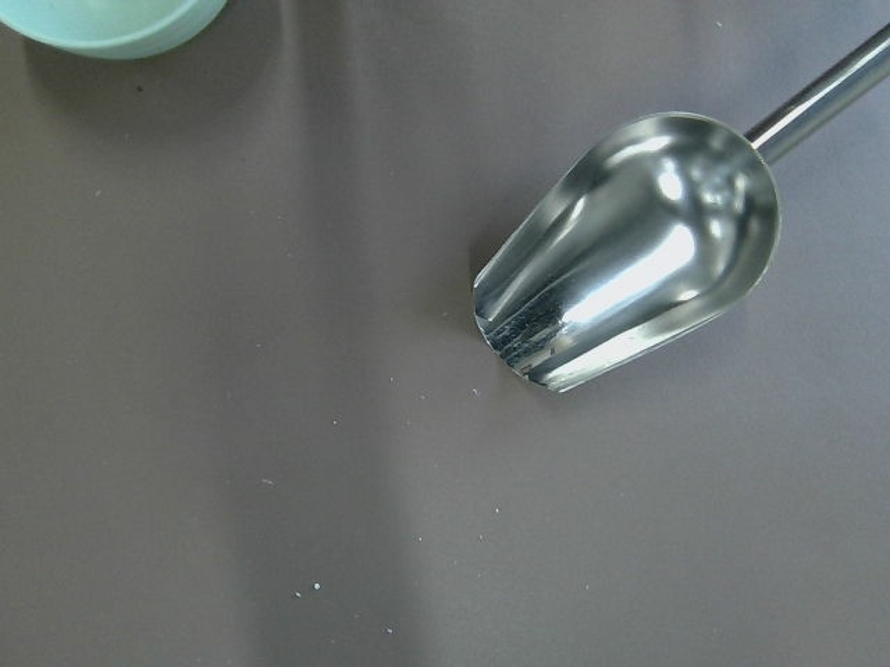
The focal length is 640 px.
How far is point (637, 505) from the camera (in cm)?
33.1
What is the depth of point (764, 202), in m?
0.288
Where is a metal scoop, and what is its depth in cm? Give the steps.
Position in the image: (626, 250)
Edge pixels: (653, 115), (743, 295)
Size in pixels = sqrt((743 - 653)^2 + (295 - 115)^2) = 201 px
Physical size: about 9.3 cm
Depth = focal length * physical size / size in pixels = 640 * 9.3 / 201 = 29.6 cm
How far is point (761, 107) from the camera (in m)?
0.327
